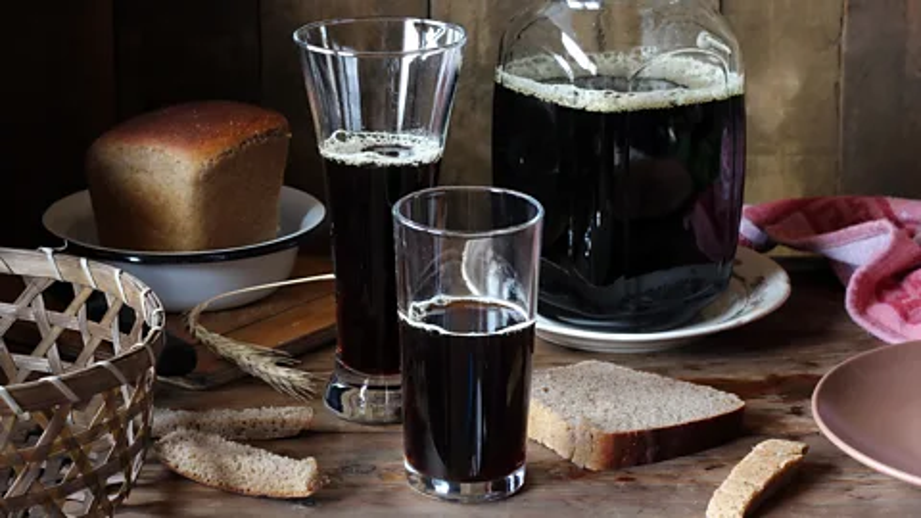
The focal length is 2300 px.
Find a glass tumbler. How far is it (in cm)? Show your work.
Pixel: (371, 175)
Opposite edges: (359, 421), (386, 18)
Size in pixels = √((386 − 359)² + (421 − 18)²) = 404 px
Real size ≈ 20.1 cm
Depth = focal length × real size / size in pixels = 2300 × 20.1 / 404 = 114.4 cm
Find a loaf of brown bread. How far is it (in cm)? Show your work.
Pixel: (188, 177)
Opposite edges: (93, 198), (286, 158)
Size in pixels = √((286 − 93)² + (198 − 158)²) = 197 px
Real size ≈ 11.3 cm
Depth = focal length × real size / size in pixels = 2300 × 11.3 / 197 = 131.9 cm
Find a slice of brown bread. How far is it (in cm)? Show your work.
Pixel: (626, 415)
Opposite edges: (530, 409), (741, 423)
Size in pixels = √((741 − 530)² + (423 − 409)²) = 211 px
Real size ≈ 10.6 cm
Depth = focal length × real size / size in pixels = 2300 × 10.6 / 211 = 115.5 cm
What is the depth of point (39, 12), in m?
1.370
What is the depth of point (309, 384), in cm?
121.8
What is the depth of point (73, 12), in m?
1.405
